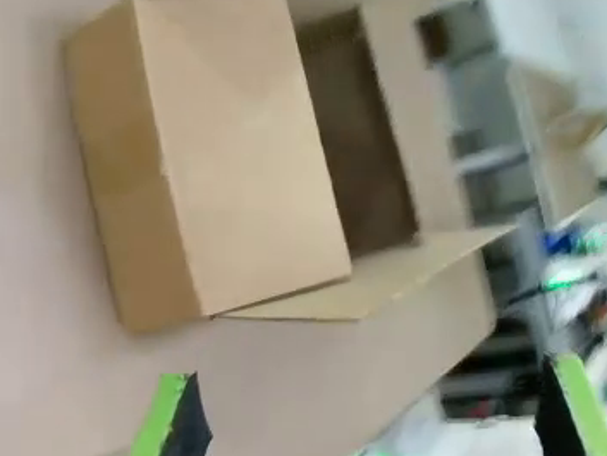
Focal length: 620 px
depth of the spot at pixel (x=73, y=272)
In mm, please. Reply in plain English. 464 mm or so.
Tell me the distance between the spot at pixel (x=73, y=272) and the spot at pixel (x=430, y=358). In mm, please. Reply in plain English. About 573 mm, straight-line.
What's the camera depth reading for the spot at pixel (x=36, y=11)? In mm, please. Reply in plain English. 476 mm from the camera.
